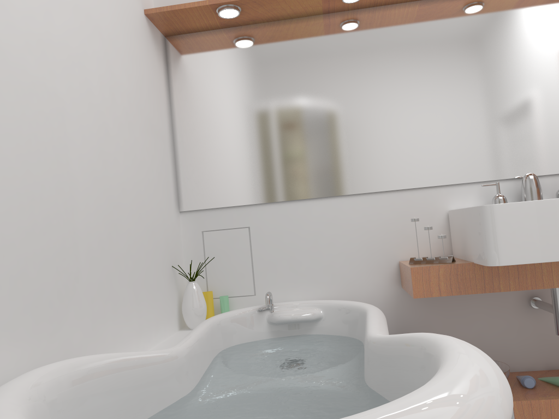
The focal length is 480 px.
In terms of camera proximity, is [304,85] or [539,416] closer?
[539,416]

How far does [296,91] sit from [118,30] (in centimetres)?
86

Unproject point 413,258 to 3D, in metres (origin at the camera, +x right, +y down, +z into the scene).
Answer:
(0.58, 0.21, 2.08)

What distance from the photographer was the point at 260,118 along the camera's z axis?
2363 millimetres

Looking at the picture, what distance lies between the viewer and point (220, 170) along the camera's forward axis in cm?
238

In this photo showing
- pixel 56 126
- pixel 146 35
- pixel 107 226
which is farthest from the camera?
pixel 146 35

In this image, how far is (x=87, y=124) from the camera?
156cm

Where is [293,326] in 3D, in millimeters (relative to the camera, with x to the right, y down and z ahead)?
(63, 529, 2186)

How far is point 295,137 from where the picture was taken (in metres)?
2.34

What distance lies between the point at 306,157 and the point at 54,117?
1.23 m

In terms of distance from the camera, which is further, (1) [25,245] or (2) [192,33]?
(2) [192,33]

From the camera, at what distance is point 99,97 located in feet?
5.44

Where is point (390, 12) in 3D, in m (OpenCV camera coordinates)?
(0.53, -0.94, 2.31)

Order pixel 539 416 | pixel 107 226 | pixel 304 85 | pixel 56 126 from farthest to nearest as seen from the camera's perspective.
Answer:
pixel 304 85, pixel 539 416, pixel 107 226, pixel 56 126

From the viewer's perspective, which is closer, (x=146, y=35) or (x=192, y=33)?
(x=146, y=35)

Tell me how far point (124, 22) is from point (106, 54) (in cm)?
27

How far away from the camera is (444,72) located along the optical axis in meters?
2.27

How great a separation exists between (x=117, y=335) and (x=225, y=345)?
515mm

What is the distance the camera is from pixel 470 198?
2242 mm

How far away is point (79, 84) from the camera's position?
1.54 meters

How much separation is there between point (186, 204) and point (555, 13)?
6.37 ft

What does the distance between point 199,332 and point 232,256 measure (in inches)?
25.9

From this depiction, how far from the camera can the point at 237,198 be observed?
2.36 m
